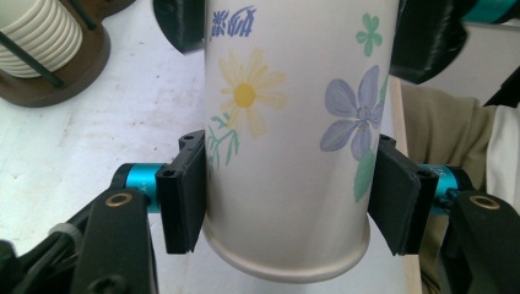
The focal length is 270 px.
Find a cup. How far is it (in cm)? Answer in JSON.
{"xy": [298, 53], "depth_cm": 5.4}
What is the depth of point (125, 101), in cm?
22.6
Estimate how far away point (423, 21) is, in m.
0.07
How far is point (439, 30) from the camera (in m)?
0.07
